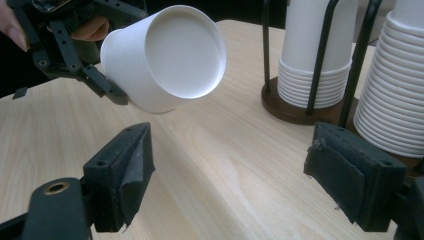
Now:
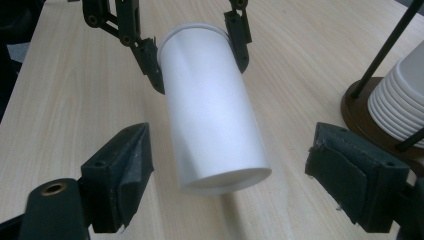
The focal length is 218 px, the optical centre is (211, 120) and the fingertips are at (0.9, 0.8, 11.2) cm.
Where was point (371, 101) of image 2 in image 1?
[278, 89]
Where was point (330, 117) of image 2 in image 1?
[256, 112]
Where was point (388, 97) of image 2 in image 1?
[284, 81]
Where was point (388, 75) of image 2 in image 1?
[278, 67]
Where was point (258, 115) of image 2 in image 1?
[200, 129]
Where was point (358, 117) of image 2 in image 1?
[275, 104]
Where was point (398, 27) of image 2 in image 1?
[264, 35]
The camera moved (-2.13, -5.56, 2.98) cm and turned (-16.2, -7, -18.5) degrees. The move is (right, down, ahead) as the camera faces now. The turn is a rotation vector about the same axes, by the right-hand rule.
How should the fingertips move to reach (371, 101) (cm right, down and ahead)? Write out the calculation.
Match in image 1: (278, 89)
Lens distortion: small
Without the rotation = (278, 89) rotated by (16.2, 7, 18.5) degrees = (332, 51)
Shift in y = 51 − 101 = -50 px
Pixels from centre = 51 − 120 = -69 px
Depth = (focal length × move down − pixels from centre × move ahead) / shift = (218 × (-5.56) − (-69) × 2.98) / (-50) = (-1212.08 − (-205.62)) / (-50) = -1006.46 / (-50) = 20.1 cm
Right of the camera ≈ 15.0 cm
Down from the camera ≈ -1.8 cm
Offset = (right, down, depth) − fingertips = (15.0, -1.8, 20.1) − (0.9, 0.8, 11.2) = (14.1, -2.6, 8.9) cm
Between the fingers? no
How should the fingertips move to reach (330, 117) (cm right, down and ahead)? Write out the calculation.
Match in image 1: (256, 112)
Lens distortion: small
Without the rotation = (256, 112) rotated by (16.2, 7, 18.5) degrees = (298, 68)
Shift in y = 68 − 117 = -49 px
Pixels from centre = 68 − 120 = -52 px
Depth = (focal length × move down − pixels from centre × move ahead) / shift = (218 × (-5.56) − (-52) × 2.98) / (-49) = (-1212.08 − (-154.96)) / (-49) = -1057.12 / (-49) = 21.6 cm
Right of the camera = (x − centre x) × depth / focal length = (330 − 211) × 21.6 / 218 = 11.8 cm
Down from the camera = (y − centre y) × depth / focal length = (117 − 120) × 21.6 / 218 = -0.3 cm
Offset = (right, down, depth) − fingertips = (11.8, -0.3, 21.6) − (0.9, 0.8, 11.2) = (10.9, -1.1, 10.4) cm
Between the fingers? no
